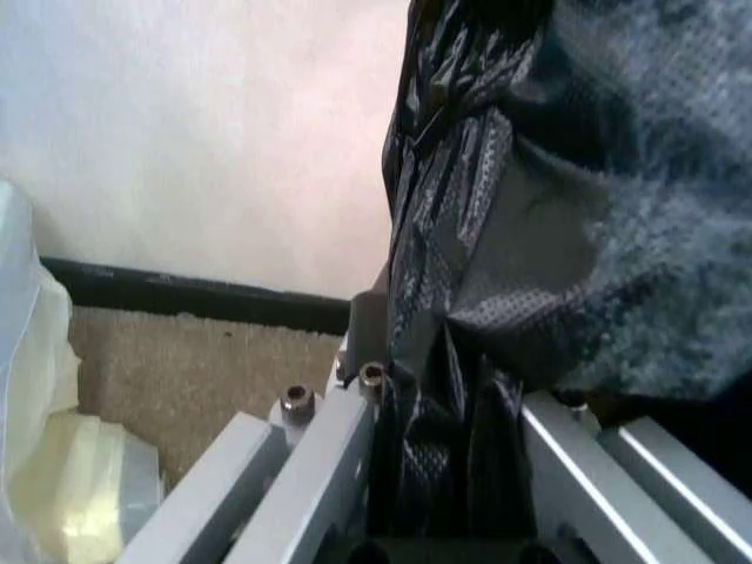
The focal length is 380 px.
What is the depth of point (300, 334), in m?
0.52
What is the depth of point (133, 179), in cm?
37.5
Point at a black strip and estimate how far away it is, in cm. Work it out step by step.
Location: (100, 287)
Endpoints: (191, 313), (196, 280)
Span in the image = √((196 - 191)² + (313 - 280)²) = 33 px
Physical span ≈ 3.9 cm
Depth = focal length × physical span / span in the image = 380 × 3.9 / 33 = 44.9 cm
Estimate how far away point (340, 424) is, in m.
0.08
